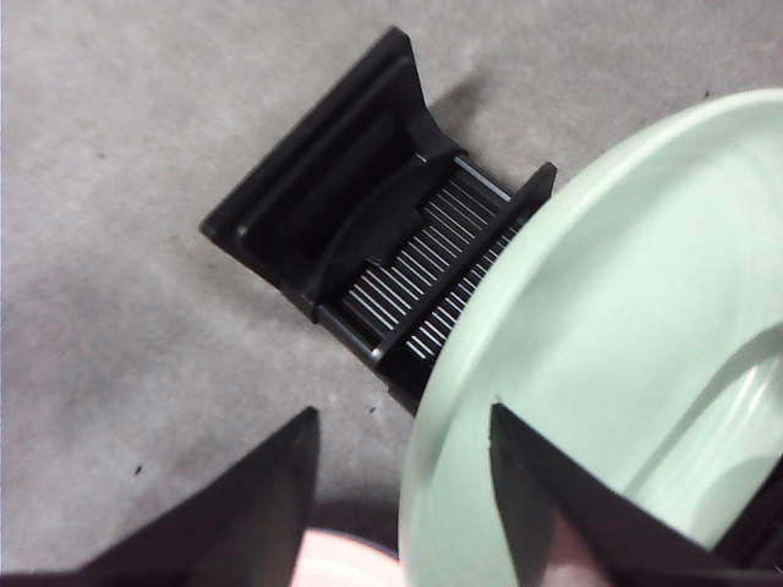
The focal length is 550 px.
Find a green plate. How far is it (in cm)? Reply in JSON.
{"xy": [612, 366], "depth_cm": 17.8}
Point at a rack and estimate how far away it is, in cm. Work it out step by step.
Pixel: (355, 234)
Endpoints: (308, 317), (458, 144)
Size in the image = √((458 - 308)² + (317 - 144)²) = 229 px
Actual size ≈ 11.5 cm
Depth = focal length · actual size / size in the image = 550 · 11.5 / 229 = 27.6 cm
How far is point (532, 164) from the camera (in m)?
0.29
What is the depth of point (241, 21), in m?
0.33
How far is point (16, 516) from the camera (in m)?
0.28
